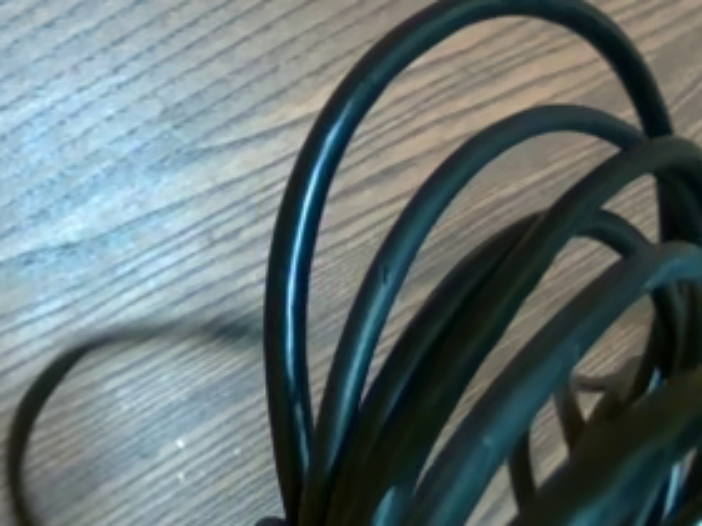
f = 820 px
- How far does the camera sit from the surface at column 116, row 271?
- 266 mm
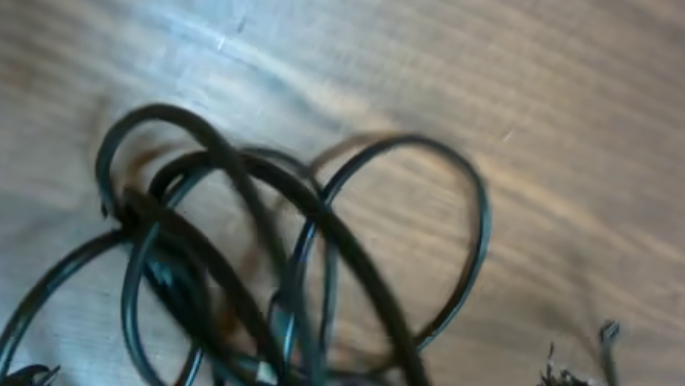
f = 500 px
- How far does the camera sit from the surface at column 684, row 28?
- 271 mm
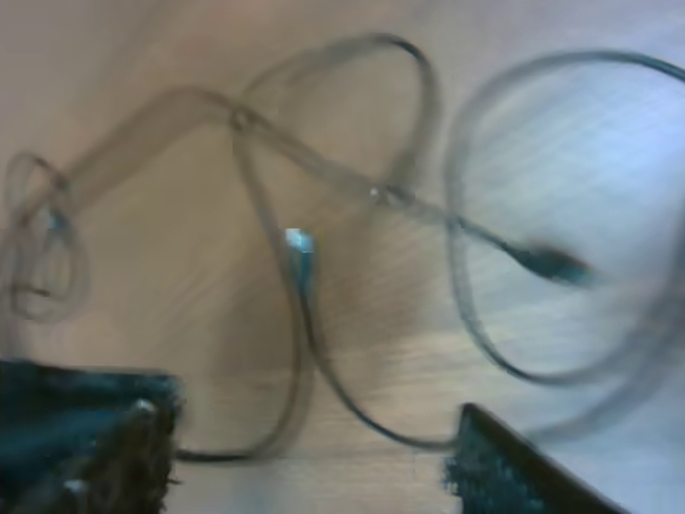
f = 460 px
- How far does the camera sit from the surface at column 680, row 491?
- 255 mm
